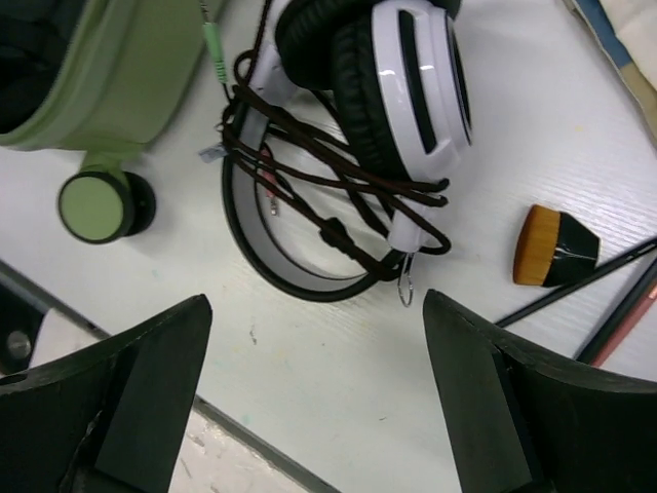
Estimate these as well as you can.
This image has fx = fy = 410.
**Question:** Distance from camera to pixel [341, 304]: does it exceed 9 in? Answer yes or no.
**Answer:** Yes

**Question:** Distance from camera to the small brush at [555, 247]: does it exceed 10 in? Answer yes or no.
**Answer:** No

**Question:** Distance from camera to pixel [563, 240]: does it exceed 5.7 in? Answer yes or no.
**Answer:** Yes

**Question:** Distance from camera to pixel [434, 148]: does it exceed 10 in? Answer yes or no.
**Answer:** No

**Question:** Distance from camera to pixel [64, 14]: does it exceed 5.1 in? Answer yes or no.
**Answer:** Yes

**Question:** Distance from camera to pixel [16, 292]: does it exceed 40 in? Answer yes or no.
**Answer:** No

